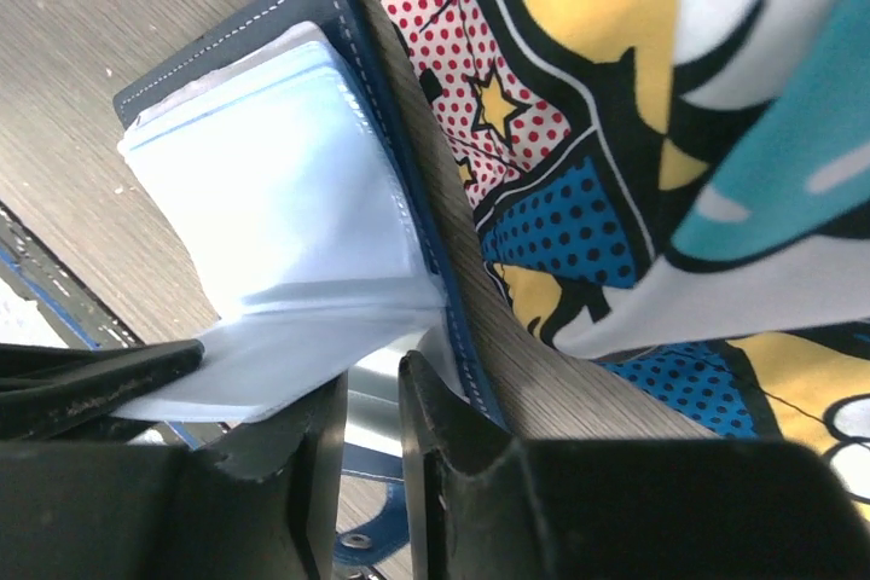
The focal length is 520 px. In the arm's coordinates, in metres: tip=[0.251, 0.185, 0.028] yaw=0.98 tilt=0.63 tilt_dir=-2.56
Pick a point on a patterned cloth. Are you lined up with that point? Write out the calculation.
Patterned cloth: pixel (624, 181)
Where the gripper would land, going straight down: (375, 354)
Error right in the image ≈ 0.053 m
Error up in the image ≈ 0.072 m
Image right, in the arm's axes = (cos(yaw), sin(yaw)) = (cos(0.98), sin(0.98)) = (0.557, 0.830)
Image up, in the arm's axes = (-sin(yaw), cos(yaw)) = (-0.830, 0.557)
Move = error right · image right + error up · image up = 0.053 · (0.557, 0.830) + 0.072 · (-0.830, 0.557) = (-0.030, 0.084) m
New position = tip + move = (0.251, 0.185) + (-0.030, 0.084) = (0.221, 0.269) m
Distance to move = √((-0.030)² + 0.084²) = 0.089 m
Lined up (within 0.02 m)? 0.089 ≥ 0.02, so no
